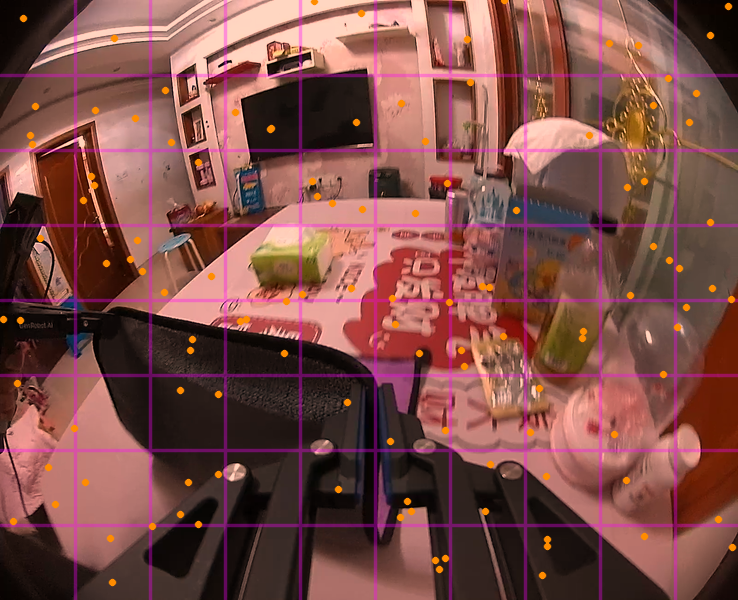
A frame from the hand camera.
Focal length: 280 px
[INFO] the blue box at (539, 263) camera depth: 32.0 centimetres.
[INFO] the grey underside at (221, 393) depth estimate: 14.3 centimetres.
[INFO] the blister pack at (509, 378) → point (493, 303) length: 14.0 centimetres.
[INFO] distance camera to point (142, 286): 231.5 centimetres.
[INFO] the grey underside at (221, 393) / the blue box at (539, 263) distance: 37.5 centimetres.
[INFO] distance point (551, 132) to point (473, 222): 24.7 centimetres.
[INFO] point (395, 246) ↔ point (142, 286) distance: 306.7 centimetres.
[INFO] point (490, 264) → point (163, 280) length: 303.2 centimetres.
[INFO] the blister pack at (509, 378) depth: 29.5 centimetres.
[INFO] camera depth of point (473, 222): 50.8 centimetres.
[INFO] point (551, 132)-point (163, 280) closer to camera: Point (551, 132).
